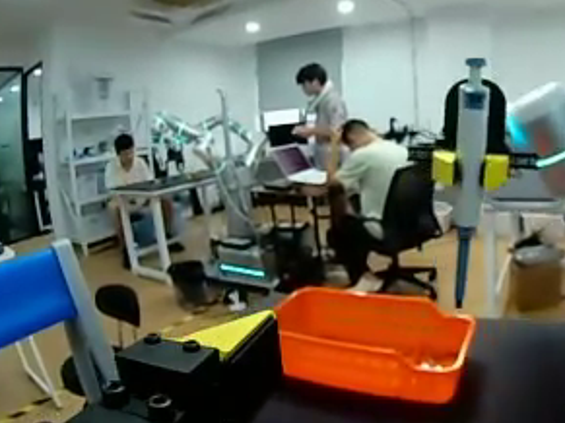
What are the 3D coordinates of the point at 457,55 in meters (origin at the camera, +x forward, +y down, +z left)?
(4.530, -1.960, -2.102)

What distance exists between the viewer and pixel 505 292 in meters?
2.21

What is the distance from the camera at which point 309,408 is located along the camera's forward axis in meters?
0.51

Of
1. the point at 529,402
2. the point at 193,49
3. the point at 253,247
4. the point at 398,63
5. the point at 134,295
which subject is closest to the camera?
the point at 529,402

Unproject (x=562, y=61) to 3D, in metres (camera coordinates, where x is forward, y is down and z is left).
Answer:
(3.924, -1.846, -3.314)

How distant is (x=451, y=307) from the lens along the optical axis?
2262 millimetres

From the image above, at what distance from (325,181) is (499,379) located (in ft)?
6.95

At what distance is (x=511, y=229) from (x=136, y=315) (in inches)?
118.83

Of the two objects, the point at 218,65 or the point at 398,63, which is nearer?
the point at 398,63

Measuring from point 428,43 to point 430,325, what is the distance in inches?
199.32

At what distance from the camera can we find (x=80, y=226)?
4.30m

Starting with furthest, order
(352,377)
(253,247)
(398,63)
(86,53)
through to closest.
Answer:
(398,63) > (86,53) > (253,247) > (352,377)

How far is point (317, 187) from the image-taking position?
8.313 feet

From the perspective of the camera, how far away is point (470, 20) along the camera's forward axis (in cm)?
431.7

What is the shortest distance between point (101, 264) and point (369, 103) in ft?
13.23

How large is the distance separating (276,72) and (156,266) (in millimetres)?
3875

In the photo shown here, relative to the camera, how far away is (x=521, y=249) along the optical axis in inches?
83.27

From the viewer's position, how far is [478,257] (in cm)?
298.8

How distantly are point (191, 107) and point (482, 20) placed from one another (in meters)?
4.10

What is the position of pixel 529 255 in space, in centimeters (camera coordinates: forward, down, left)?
(200.0, 27.6, -135.0)

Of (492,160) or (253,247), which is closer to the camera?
(492,160)

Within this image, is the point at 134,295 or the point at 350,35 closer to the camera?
the point at 134,295

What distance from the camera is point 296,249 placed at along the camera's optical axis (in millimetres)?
2918
